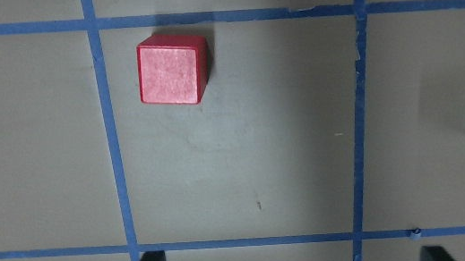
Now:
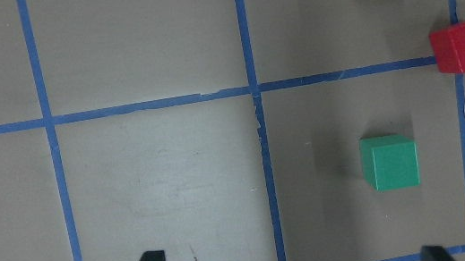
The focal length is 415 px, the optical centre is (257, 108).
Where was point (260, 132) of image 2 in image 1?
[358, 66]
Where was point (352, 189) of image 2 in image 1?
[457, 145]
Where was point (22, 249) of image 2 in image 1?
[57, 175]
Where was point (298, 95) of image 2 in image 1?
[416, 22]
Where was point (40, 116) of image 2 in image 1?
[81, 16]
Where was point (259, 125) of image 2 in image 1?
[358, 56]
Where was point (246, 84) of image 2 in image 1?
[351, 2]
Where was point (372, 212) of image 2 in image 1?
out of view
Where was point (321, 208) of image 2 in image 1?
[414, 163]
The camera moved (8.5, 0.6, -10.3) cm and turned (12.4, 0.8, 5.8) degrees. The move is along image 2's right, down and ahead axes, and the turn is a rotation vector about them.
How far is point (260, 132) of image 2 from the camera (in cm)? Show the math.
Same point in image 1: (358, 66)
Lens distortion: small
With the camera's turn undone = (358, 66) rotated by (-12.4, -0.8, -5.8) degrees = (352, 146)
Parallax in x = 352 - 260 = 92 px
Pixels from centre = 352 - 257 = 95 px
Depth = (focal length * move right - pixels from centre * move ahead) / parallax = (415 * 8.5 - 95 * (-10.3)) / 92 = (3527.5 - (-978.5)) / 92 = 4506 / 92 = 49.0 cm
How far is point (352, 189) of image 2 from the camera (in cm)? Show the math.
Same point in image 1: (457, 145)
Lens distortion: small
With the camera's turn undone = (457, 145) rotated by (-12.4, -0.8, -5.8) degrees = (465, 217)
Parallax in x = 465 - 352 = 113 px
Pixels from centre = 465 - 257 = 208 px
Depth = (focal length * move right - pixels from centre * move ahead) / parallax = (415 * 8.5 - 208 * (-10.3)) / 113 = (3527.5 - (-2142.4)) / 113 = 5669.9 / 113 = 50.2 cm
